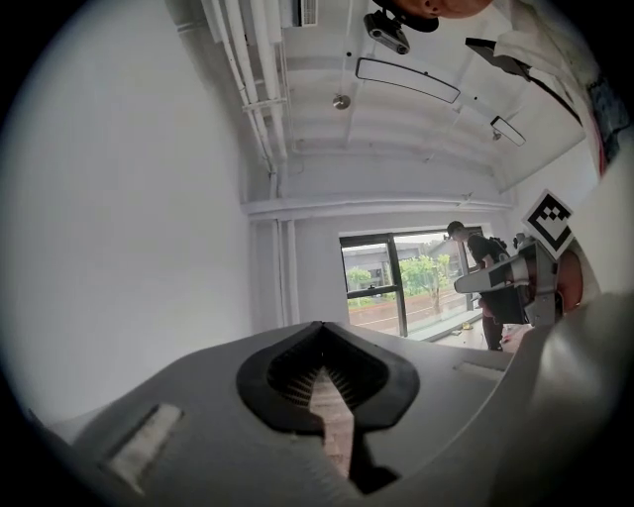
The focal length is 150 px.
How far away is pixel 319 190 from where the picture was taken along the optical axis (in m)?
1.937

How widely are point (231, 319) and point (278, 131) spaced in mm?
1876

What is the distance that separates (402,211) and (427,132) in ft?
5.068

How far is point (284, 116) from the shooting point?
1467mm

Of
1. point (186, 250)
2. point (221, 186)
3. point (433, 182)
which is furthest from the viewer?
point (433, 182)

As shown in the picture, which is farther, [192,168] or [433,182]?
[433,182]

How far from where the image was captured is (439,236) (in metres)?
2.320

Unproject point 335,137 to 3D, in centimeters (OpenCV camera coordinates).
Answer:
(25.9, -175.0, 200.4)

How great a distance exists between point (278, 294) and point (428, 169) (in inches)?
126.30

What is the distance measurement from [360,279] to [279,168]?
187.7 cm

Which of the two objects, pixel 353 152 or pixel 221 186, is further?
pixel 353 152

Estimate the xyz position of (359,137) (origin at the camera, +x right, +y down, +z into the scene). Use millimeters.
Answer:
(645, -1795, 2019)

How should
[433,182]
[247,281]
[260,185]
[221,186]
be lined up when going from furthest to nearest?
[433,182], [260,185], [247,281], [221,186]

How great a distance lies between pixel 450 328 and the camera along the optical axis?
5.517 feet

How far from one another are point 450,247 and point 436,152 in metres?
1.874

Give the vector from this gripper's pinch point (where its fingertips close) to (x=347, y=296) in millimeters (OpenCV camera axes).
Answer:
(384, 599, 1872)

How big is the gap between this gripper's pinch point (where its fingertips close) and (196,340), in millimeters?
995

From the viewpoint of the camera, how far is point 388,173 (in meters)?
2.094

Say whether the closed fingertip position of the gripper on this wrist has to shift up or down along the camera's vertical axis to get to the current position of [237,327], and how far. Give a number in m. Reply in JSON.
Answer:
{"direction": "down", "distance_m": 0.628}

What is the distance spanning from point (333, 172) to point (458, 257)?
9.201ft

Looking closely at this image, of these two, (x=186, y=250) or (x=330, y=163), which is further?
(x=330, y=163)

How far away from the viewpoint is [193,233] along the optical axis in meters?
0.763

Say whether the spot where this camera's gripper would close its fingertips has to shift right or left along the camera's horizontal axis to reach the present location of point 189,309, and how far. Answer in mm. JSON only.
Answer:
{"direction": "left", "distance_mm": 727}

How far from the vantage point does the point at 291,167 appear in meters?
1.989

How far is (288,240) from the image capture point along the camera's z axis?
176.5 cm

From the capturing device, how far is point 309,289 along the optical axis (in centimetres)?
176.5

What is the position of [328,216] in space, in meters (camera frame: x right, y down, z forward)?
(0.131, -0.446, 1.989)
